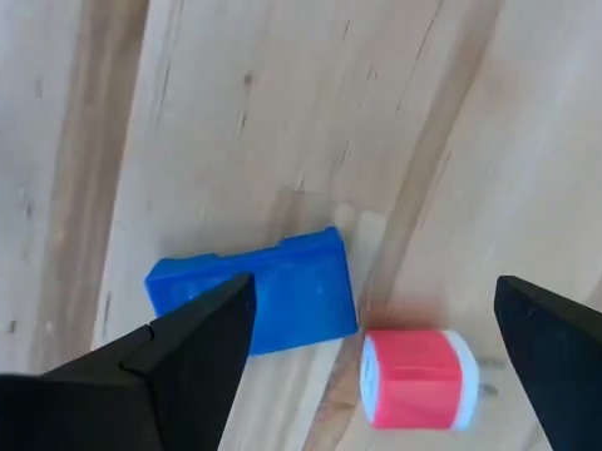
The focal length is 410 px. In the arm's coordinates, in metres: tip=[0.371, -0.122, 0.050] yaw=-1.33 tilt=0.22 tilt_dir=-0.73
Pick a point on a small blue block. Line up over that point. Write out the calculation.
Small blue block: pixel (300, 269)
Going straight down, the gripper lands at: (355, 271)
Offset right in the image ≈ -0.018 m
Offset up in the image ≈ 0.001 m
Image right, in the arm's axes = (cos(yaw), sin(yaw)) = (cos(-1.33), sin(-1.33)) = (0.238, -0.971)
Image up, in the arm's axes = (-sin(yaw), cos(yaw)) = (0.971, 0.238)
Move = offset right × image right + offset up × image up = -0.018 × (0.238, -0.971) + 0.001 × (0.971, 0.238) = (-0.003, 0.018) m
Target = tip + move = (0.371, -0.122) + (-0.003, 0.018) = (0.368, -0.104) m
Distance to move = √((-0.003)² + 0.018²) = 0.018 m
Lined up to begin with (within 0.02 m)? 0.018 < 0.02, so yes
